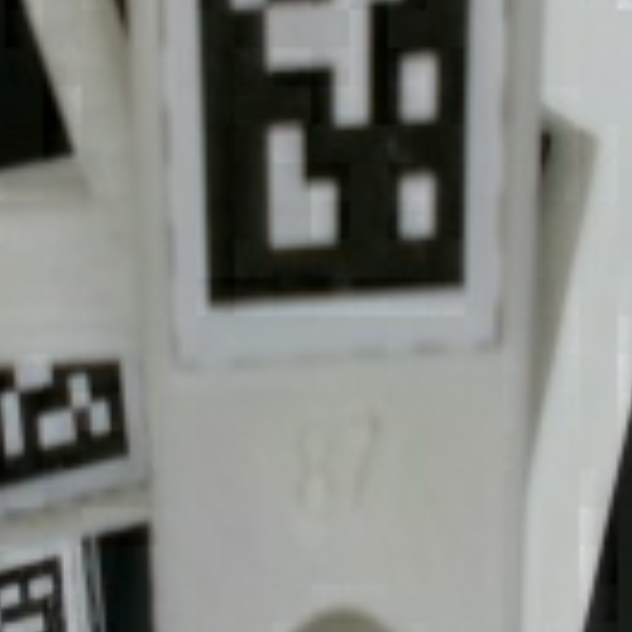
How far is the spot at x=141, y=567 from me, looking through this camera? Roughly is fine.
~22 cm
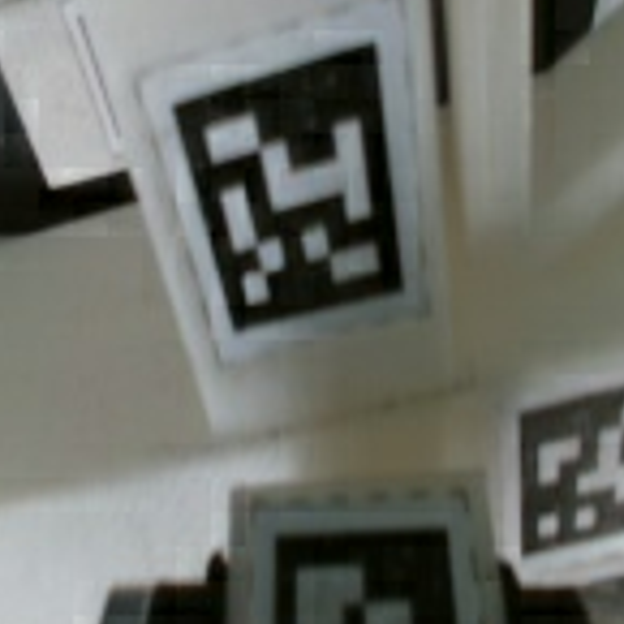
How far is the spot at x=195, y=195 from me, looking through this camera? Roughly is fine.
~7 cm
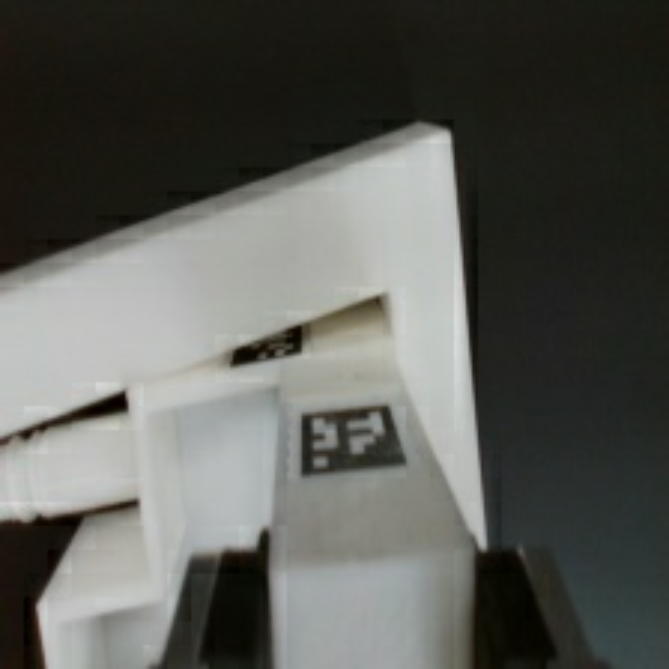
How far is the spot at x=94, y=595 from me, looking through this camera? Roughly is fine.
~13 cm
